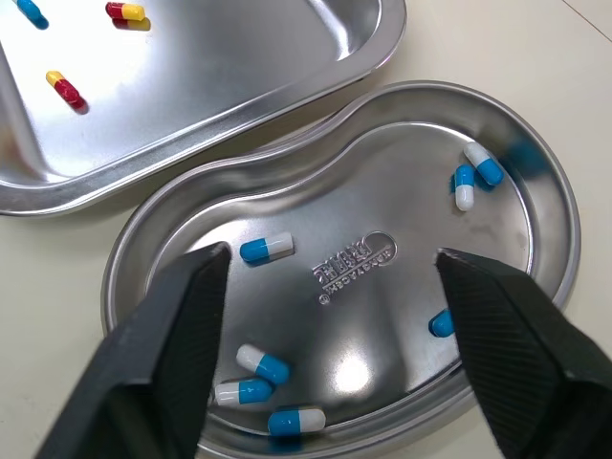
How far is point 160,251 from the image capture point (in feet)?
0.486

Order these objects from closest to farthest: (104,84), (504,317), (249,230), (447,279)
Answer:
(504,317), (447,279), (249,230), (104,84)

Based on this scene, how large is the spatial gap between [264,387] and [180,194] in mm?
77

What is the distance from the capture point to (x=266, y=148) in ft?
0.478

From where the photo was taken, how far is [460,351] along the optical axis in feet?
0.302

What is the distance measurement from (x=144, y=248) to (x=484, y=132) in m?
0.151

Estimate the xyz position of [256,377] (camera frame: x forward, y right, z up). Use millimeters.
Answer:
(137, -18, -54)

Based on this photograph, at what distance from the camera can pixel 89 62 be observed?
192 millimetres

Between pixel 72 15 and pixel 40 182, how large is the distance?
0.109 meters

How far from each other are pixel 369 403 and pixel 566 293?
0.079 m

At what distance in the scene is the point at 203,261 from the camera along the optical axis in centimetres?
8.4

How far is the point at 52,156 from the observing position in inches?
6.79

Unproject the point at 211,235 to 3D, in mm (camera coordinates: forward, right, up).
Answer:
(156, -39, -2)

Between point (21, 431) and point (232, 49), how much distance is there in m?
0.190

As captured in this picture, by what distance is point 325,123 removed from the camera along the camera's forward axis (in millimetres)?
149

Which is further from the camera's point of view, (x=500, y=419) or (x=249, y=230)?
(x=249, y=230)

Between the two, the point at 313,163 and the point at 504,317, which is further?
the point at 313,163

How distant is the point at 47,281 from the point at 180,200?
6.6 cm

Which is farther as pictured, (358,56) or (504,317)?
(358,56)

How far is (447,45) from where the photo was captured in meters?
0.198

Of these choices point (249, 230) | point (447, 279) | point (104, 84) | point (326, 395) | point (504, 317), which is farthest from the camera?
point (104, 84)

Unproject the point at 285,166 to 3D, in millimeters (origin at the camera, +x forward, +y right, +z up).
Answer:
(152, -9, 26)

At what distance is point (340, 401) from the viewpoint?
135mm
